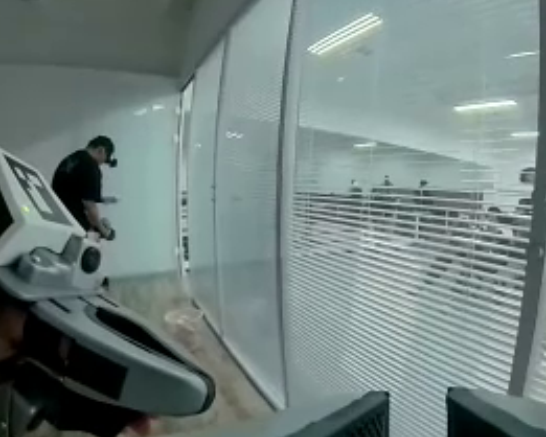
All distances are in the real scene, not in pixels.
### How far are point (178, 172) and point (400, 348) from each other? Roughly is fine. Tell me briefly.
Close to 334 centimeters.

### Say the depth of point (362, 107). Roughly is fine. Tell me briefly.
91 centimeters, roughly.

### Are the camera and point (178, 172) more than 500 centimeters apart? Write 1 for yes and 0 for no.
0

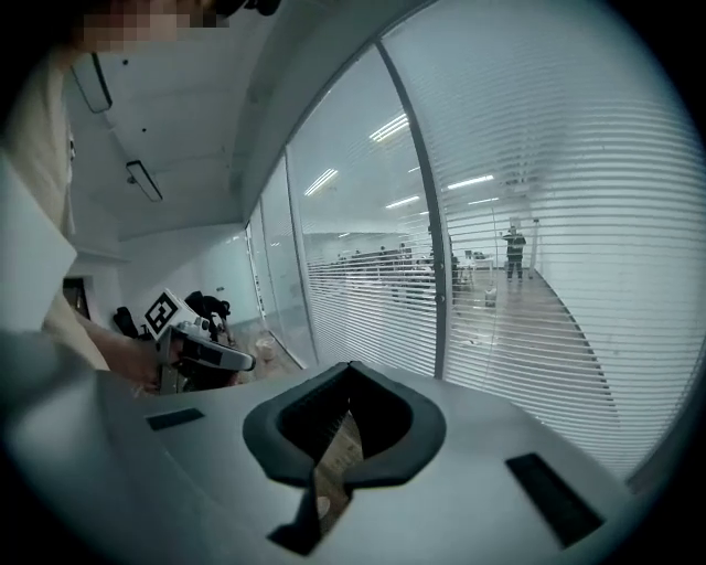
### How far are point (199, 238) and point (284, 202) from each other? Roughly is fine. Tell me briefly.
Close to 275 centimeters.

### Say the depth of point (340, 171). Roughly is fine. Tell me briefly.
76 centimeters, roughly.

### Are the camera and point (199, 238) more than 100 centimeters apart? Write 1 for yes and 0 for no.
1

